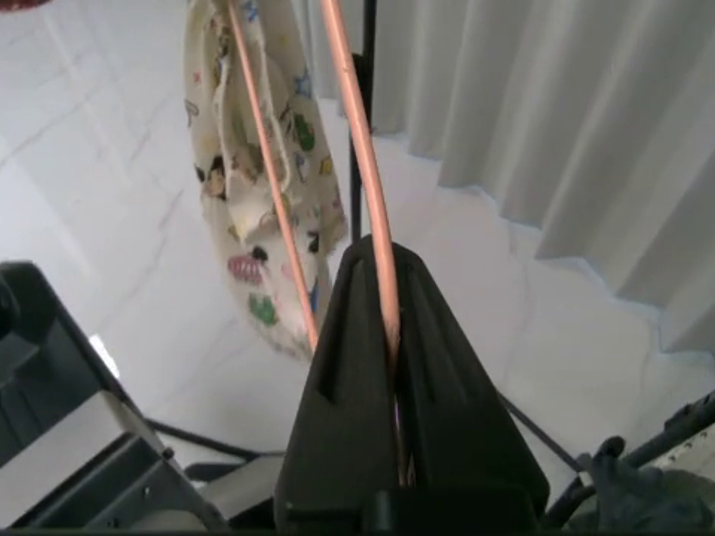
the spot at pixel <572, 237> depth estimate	56.2 in
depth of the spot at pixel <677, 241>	47.1 in
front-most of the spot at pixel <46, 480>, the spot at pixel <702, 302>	The spot at pixel <46, 480>
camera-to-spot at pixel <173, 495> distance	16.0 in
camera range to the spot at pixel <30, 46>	87.5 in
